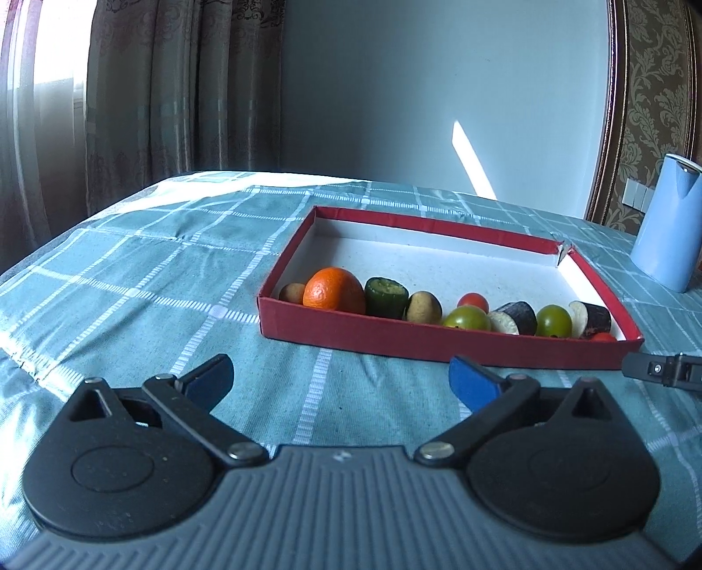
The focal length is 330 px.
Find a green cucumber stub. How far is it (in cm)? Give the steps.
Location: (386, 297)
Edge pixels: (365, 294), (407, 301)
Size in pixels = √((407 - 365)² + (301 - 294)²) = 43 px
Real size ≈ 3.0 cm
Distance = focal length · real size / size in pixels = 330 · 3.0 / 43 = 23.0 cm
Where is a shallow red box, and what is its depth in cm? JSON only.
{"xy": [449, 260], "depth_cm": 32.9}
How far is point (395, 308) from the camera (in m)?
0.219
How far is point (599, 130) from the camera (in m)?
0.714
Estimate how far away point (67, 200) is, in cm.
55.1
